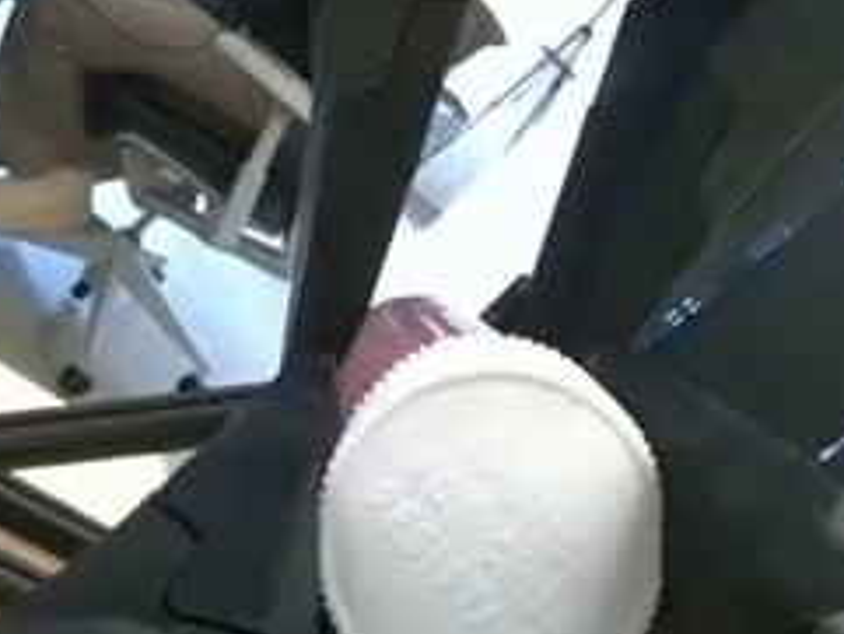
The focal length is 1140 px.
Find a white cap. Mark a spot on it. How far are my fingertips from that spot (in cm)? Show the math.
Where the fingertips would meet: at (453, 409), depth ≈ 11.0 cm
White cap: at (488, 495), depth ≈ 7.4 cm
Ahead = object depth - fingertip depth = 7.4 - 11.0 = -3.6 cm
Right of the fingertips ≈ -0.1 cm
Down from the fingertips ≈ 0.0 cm
Distance = sqrt(ahead^2 + right^2 + down^2) = sqrt((-3.6)^2 + (-0.1)^2 + 0.0^2) = 3.6 cm
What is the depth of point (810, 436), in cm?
241.4
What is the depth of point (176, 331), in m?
2.659
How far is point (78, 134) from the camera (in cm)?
231.7
